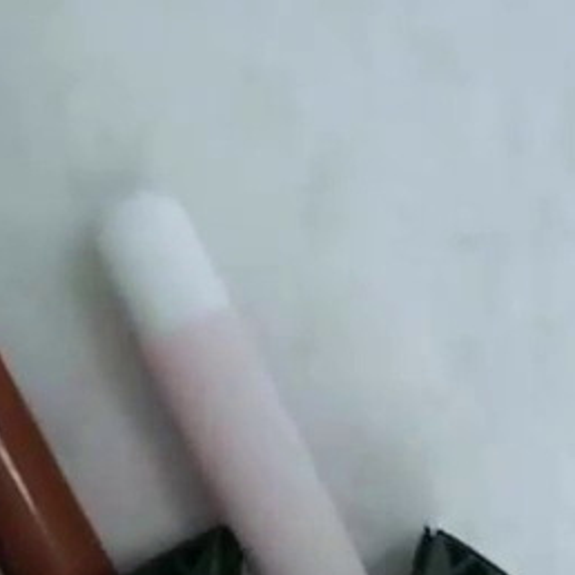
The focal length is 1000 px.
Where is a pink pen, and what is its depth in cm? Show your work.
Pixel: (237, 433)
Edges: (252, 569), (344, 523)
Size in pixels = sqrt((344 - 252)^2 + (569 - 523)^2) = 103 px
True size: about 1.4 cm
Depth = focal length * true size / size in pixels = 1000 * 1.4 / 103 = 13.6 cm
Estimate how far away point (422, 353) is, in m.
0.134
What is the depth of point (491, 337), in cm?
13.5
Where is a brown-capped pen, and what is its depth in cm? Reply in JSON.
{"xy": [1, 478], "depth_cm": 12.8}
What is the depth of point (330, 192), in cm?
13.1
